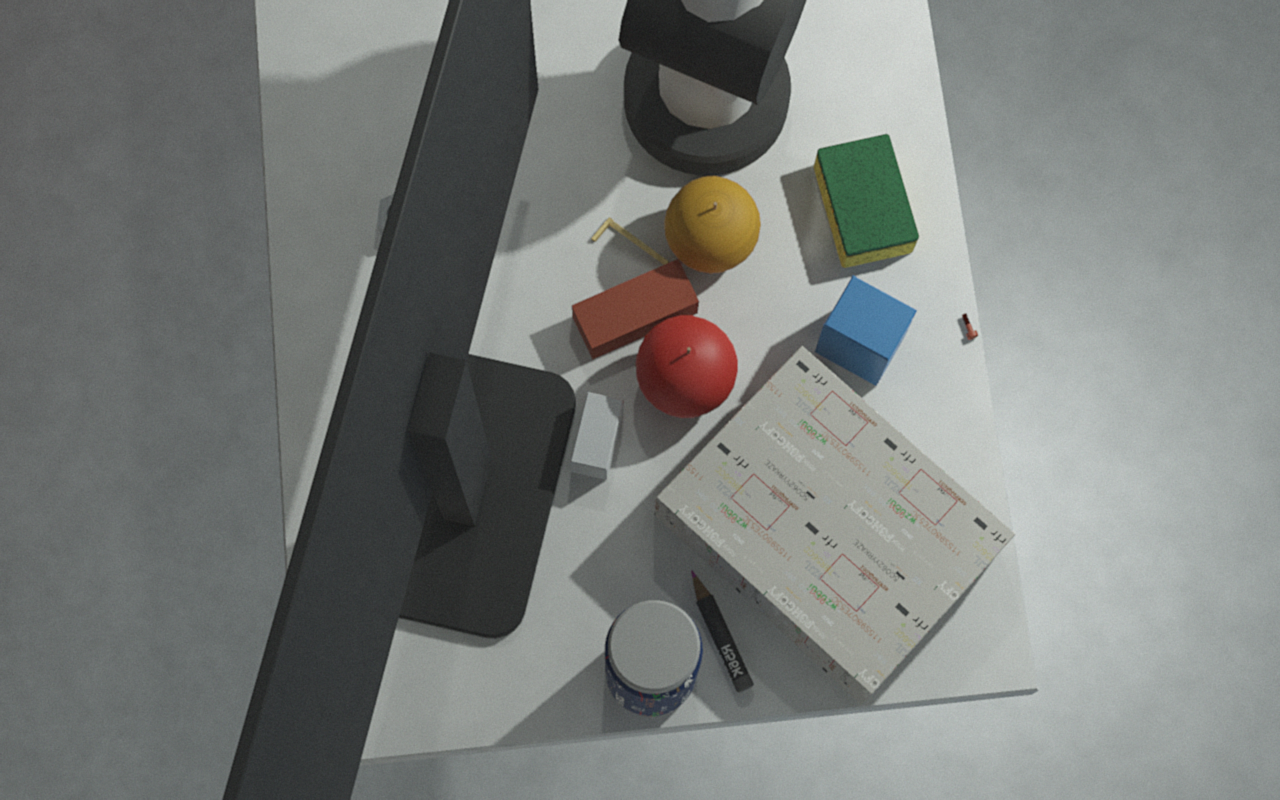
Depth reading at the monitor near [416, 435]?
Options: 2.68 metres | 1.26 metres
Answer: 1.26 metres
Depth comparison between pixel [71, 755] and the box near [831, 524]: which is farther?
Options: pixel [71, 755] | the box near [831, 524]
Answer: pixel [71, 755]
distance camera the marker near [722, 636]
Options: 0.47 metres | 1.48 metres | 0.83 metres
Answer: 1.48 metres
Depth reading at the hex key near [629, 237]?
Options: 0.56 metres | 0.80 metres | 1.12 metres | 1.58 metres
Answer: 1.58 metres
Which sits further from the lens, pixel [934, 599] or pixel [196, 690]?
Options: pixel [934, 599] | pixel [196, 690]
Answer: pixel [196, 690]
